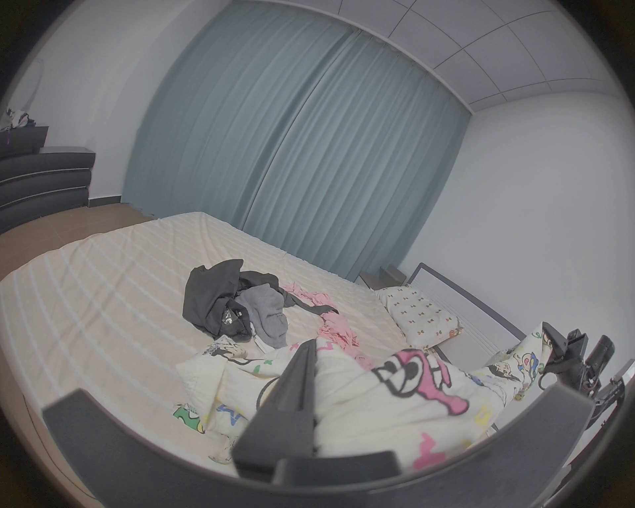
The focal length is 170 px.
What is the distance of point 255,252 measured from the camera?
1068 millimetres

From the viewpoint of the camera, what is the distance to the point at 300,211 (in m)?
1.552

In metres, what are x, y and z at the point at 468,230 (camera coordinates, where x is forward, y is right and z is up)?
(1.129, 1.259, 0.192)

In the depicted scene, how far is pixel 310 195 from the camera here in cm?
150.6

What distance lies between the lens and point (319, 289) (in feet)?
3.345

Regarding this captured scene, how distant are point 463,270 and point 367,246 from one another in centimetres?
93.2

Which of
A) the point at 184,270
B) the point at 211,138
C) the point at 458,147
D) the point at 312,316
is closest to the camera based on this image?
the point at 184,270

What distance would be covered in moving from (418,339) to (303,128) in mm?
1821

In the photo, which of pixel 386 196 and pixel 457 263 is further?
pixel 386 196

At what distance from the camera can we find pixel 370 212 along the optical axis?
63.46 inches

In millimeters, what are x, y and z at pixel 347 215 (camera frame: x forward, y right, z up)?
(1616, 300, 363)

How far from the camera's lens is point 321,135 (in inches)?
52.79

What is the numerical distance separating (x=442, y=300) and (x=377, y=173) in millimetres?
1233

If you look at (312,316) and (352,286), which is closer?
(312,316)

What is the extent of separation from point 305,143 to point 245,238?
97.2cm

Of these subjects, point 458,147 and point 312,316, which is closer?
point 312,316

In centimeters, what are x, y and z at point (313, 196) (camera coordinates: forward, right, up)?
(151.9, -3.2, 52.1)

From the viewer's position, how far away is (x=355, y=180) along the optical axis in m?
1.507

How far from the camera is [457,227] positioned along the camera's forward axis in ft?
4.104

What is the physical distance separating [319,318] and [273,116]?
1.638 meters

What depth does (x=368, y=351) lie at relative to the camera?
677 mm

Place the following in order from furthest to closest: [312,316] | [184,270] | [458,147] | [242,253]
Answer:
[458,147], [242,253], [312,316], [184,270]

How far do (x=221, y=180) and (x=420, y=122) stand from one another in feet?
6.751
